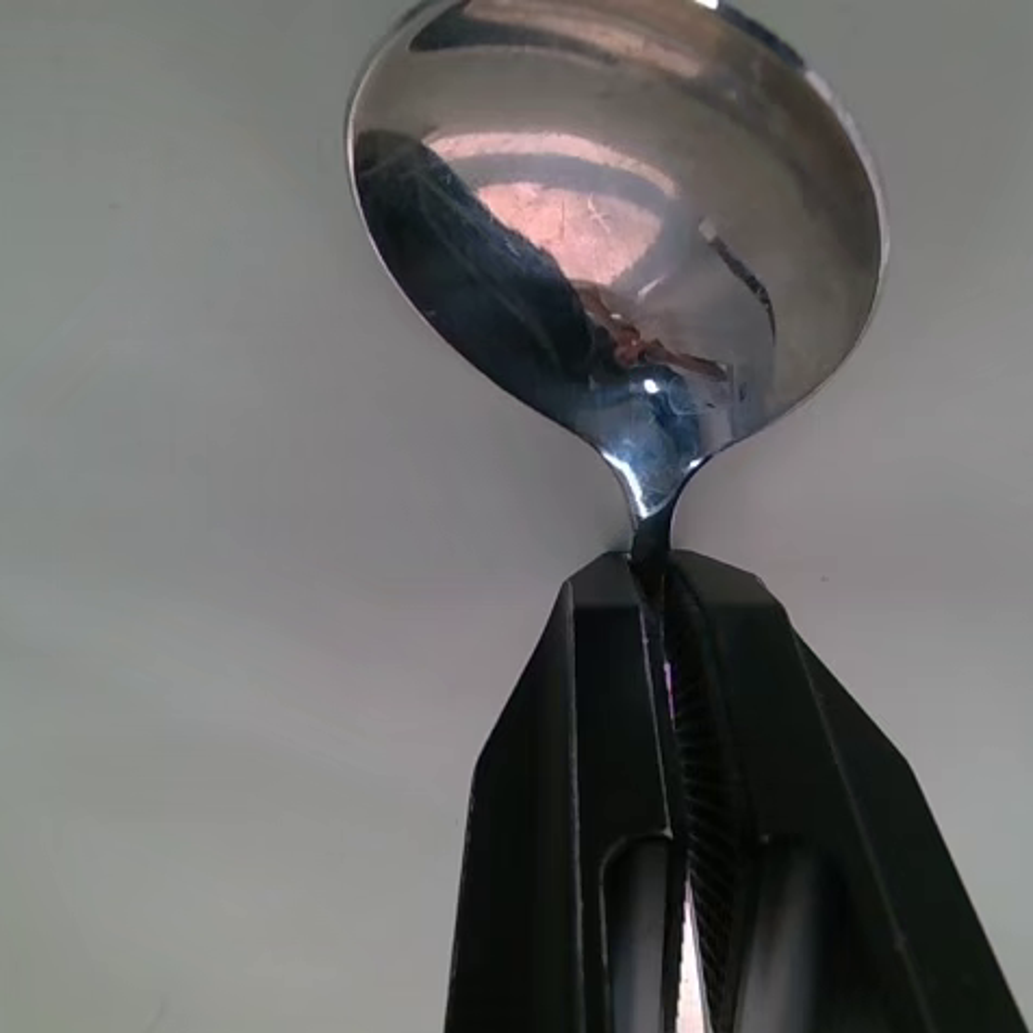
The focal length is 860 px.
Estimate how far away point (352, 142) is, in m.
0.078
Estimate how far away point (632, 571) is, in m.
0.082
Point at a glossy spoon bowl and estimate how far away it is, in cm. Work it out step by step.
Pixel: (619, 196)
Edge pixels: (459, 350), (798, 55)
Apparent span = sqrt((798 - 459)^2 + (350 - 55)^2) = 449 px
Real span: about 4.1 cm
Depth = focal length * real span / apparent span = 860 * 4.1 / 449 = 7.9 cm
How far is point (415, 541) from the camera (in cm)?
10.6
